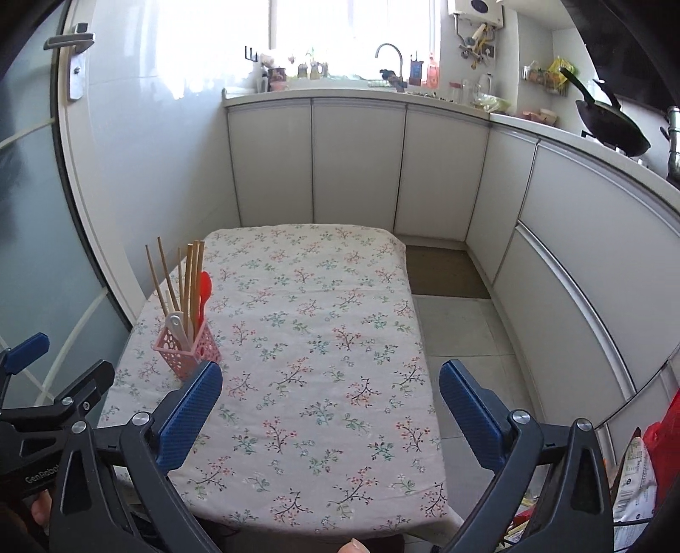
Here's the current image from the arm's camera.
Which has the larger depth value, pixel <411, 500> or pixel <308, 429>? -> Pixel <308, 429>.
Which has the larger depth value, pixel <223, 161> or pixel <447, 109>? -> Pixel <223, 161>.
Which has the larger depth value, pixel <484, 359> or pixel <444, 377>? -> Pixel <484, 359>.
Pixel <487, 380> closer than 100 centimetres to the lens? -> Yes.
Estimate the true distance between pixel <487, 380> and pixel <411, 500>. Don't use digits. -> Sixty-four centimetres.
